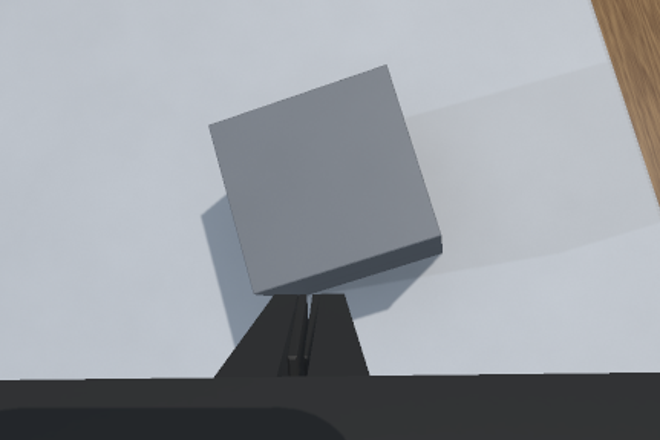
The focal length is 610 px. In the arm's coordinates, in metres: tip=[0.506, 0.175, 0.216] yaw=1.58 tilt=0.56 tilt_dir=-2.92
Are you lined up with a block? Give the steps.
Block: pixel (325, 187)
Going straight down, the gripper lands at: (379, 315)
Gap right in the picture ~ -0.011 m
Gap up in the picture ~ 0.040 m
Picture right, in the arm's axes = (cos(yaw), sin(yaw)) = (cos(1.58), sin(1.58)) = (-0.009, 1.000)
Picture up, in the arm's axes = (-sin(yaw), cos(yaw)) = (-1.000, -0.009)
Move = gap right * picture right + gap up * picture up = -0.011 * (-0.009, 1.000) + 0.040 * (-1.000, -0.009) = (-0.040, -0.011) m
New position = tip + move = (0.506, 0.175) + (-0.040, -0.011) = (0.466, 0.164) m
Distance to move = sqrt((-0.040)**2 + (-0.011)**2) = 0.041 m
Lined up (within 0.02 m)? 0.041 >= 0.02, so no
